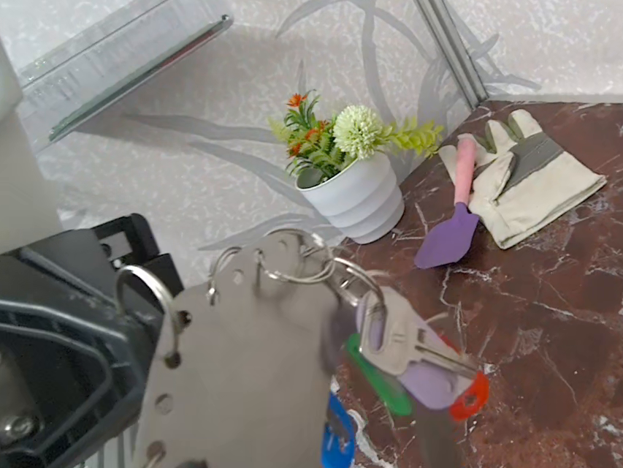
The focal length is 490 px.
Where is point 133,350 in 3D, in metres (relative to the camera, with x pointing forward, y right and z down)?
(0.130, -0.040, 0.025)

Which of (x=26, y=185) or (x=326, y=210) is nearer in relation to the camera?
(x=26, y=185)

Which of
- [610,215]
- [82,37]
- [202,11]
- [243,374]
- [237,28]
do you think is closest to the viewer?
[243,374]

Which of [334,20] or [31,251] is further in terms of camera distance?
[334,20]

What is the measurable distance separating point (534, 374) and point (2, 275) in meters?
0.358

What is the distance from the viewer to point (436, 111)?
85.0cm

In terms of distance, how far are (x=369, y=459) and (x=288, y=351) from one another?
1.139 ft

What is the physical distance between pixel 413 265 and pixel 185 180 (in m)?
0.351

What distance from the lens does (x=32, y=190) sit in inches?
7.81

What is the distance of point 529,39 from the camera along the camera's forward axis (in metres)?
0.668

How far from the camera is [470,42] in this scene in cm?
78.8

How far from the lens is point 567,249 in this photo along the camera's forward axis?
446 millimetres

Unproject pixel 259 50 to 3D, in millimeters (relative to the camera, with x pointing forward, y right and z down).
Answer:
(739, -70, -251)

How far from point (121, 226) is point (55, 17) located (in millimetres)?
544

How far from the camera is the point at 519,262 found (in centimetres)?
47.8

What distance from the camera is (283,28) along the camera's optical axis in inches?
29.19

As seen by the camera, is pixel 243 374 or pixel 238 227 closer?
pixel 243 374

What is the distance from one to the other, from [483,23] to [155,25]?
0.471m

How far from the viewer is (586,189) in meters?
0.473

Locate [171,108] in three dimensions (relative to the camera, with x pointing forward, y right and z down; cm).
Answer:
(72.1, -18.3, -16.2)

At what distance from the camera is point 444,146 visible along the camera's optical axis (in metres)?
0.702

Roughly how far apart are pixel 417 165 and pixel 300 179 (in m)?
0.208

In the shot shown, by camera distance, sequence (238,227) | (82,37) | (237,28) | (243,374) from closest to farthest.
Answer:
(243,374)
(82,37)
(237,28)
(238,227)
